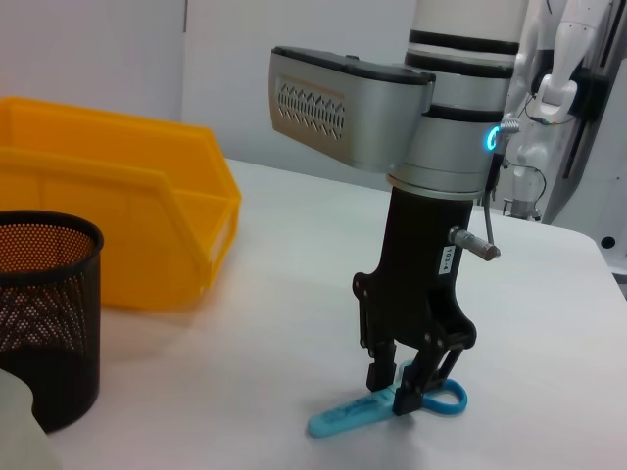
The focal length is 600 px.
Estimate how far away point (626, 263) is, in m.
1.995
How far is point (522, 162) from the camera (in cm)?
187.3
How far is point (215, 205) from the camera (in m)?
0.541
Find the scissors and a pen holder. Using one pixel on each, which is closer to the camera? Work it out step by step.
Scissors: at (343, 416), depth ≈ 37.7 cm
Pen holder: at (44, 313), depth ≈ 31.2 cm
Comparison: 31.2 < 37.7
Closer to the camera: pen holder
